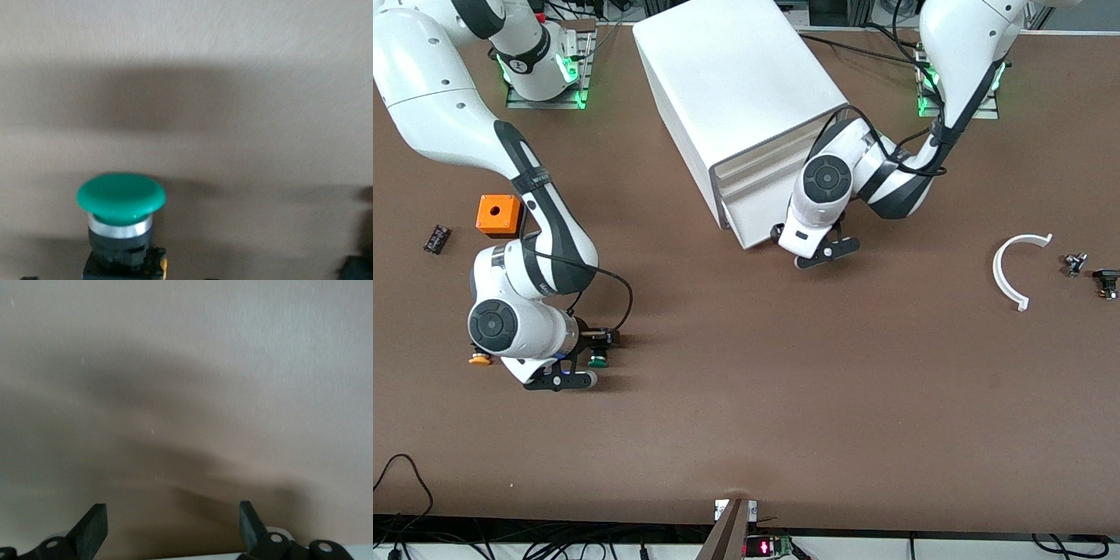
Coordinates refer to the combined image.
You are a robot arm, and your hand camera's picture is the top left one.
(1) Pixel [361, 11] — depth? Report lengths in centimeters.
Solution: 16.0 cm
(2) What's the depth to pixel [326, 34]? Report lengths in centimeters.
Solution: 16.1 cm
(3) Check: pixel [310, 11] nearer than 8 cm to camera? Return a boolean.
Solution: False
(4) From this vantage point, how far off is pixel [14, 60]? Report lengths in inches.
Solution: 6.3 in
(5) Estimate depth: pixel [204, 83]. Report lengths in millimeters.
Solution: 164 mm
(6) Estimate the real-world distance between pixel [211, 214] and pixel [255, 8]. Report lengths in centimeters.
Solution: 9.7 cm
